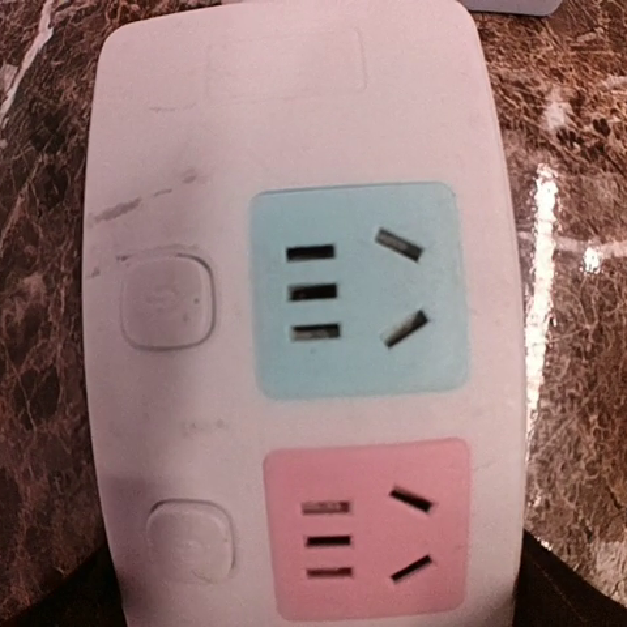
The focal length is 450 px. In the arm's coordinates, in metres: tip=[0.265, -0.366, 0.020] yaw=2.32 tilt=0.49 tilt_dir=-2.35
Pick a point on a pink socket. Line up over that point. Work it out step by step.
Pink socket: at (367, 528)
Spot straight below the gripper: (325, 552)
Offset right in the image ≈ 0.008 m
Offset up in the image ≈ 0.017 m
Image right, in the arm's axes = (cos(yaw), sin(yaw)) = (cos(2.32), sin(2.32)) = (-0.681, 0.732)
Image up, in the arm's axes = (-sin(yaw), cos(yaw)) = (-0.732, -0.681)
Move = offset right * image right + offset up * image up = 0.008 * (-0.681, 0.732) + 0.017 * (-0.732, -0.681) = (-0.018, -0.006) m
Goal = tip + move = (0.265, -0.366) + (-0.018, -0.006) = (0.247, -0.372) m
Distance to move = sqrt((-0.018)^2 + (-0.006)^2) = 0.019 m
Lined up already (within 0.02 m)? 0.019 < 0.02, so yes
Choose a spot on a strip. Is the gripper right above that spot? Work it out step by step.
Strip: at (169, 157)
Spot straight below the gripper: (325, 552)
Offset right in the image ≈ -0.025 m
Offset up in the image ≈ 0.080 m
Image right, in the arm's axes = (cos(yaw), sin(yaw)) = (cos(2.32), sin(2.32)) = (-0.681, 0.732)
Image up, in the arm's axes = (-sin(yaw), cos(yaw)) = (-0.732, -0.681)
Move = offset right * image right + offset up * image up = -0.025 * (-0.681, 0.732) + 0.080 * (-0.732, -0.681) = (-0.042, -0.073) m
Goal = tip + move = (0.265, -0.366) + (-0.042, -0.073) = (0.223, -0.439) m
Distance to move = sqrt((-0.042)^2 + (-0.073)^2) = 0.084 m
Lined up (within 0.02 m)? 0.084 >= 0.02, so no
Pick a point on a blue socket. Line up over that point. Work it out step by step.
Blue socket: at (358, 290)
Spot straight below the gripper: (325, 552)
Offset right in the image ≈ 0.006 m
Offset up in the image ≈ 0.057 m
Image right, in the arm's axes = (cos(yaw), sin(yaw)) = (cos(2.32), sin(2.32)) = (-0.681, 0.732)
Image up, in the arm's axes = (-sin(yaw), cos(yaw)) = (-0.732, -0.681)
Move = offset right * image right + offset up * image up = 0.006 * (-0.681, 0.732) + 0.057 * (-0.732, -0.681) = (-0.046, -0.034) m
Goal = tip + move = (0.265, -0.366) + (-0.046, -0.034) = (0.219, -0.400) m
Distance to move = sqrt((-0.046)^2 + (-0.034)^2) = 0.057 m
Lined up already (within 0.02 m)? 0.057 >= 0.02, so no
